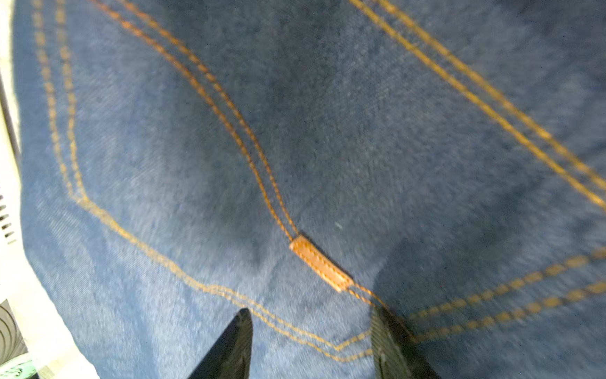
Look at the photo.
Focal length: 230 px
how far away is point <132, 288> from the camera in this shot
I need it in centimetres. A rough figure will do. 16 cm.
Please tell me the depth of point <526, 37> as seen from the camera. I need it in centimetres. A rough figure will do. 5 cm.
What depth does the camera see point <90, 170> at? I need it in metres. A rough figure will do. 0.12 m.
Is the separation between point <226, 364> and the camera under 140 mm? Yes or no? Yes.
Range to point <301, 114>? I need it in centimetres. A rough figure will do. 8 cm.
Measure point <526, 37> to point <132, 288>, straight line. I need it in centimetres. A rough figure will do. 22 cm.
